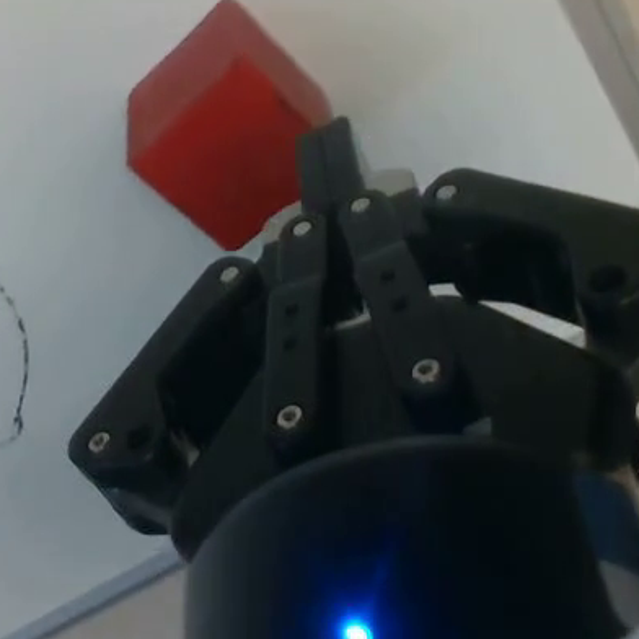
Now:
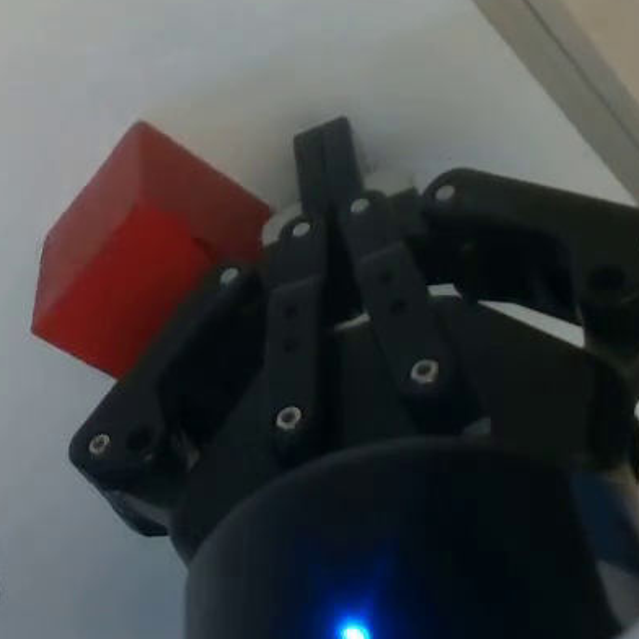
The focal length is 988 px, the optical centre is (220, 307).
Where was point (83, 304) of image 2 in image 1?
[178, 141]
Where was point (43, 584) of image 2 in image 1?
[63, 422]
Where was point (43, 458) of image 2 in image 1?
[86, 303]
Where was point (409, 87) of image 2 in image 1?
out of view
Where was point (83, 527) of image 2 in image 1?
[109, 372]
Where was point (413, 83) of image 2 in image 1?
out of view
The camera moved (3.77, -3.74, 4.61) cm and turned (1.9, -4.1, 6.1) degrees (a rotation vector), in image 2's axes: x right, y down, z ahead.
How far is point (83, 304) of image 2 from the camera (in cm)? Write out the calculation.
Match in image 1: (178, 141)
Lens distortion: small
Corrected for the turn = (178, 141) rotated by (-1.9, 4.1, -6.1) degrees = (233, 176)
Parallax in x = 233 - 83 = 150 px
Pixels from centre = 233 - 220 = 13 px
Depth = (focal length · move right - pixels from centre · move ahead) / parallax = (988 · 3.77 - 13 · 4.61) / 150 = (3724.76 - 59.93) / 150 = 3664.83 / 150 = 24.4 cm
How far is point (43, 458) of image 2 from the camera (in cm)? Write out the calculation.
Match in image 1: (86, 303)
Lens distortion: small
Corrected for the turn = (86, 303) rotated by (-1.9, 4.1, -6.1) degrees = (159, 346)
Parallax in x = 159 - 43 = 116 px
Pixels from centre = 159 - 220 = -61 px
Depth = (focal length · move right - pixels from centre · move ahead) / parallax = (988 · 3.77 - (-61) · 4.61) / 116 = (3724.76 - (-281.21)) / 116 = 4005.97 / 116 = 34.5 cm
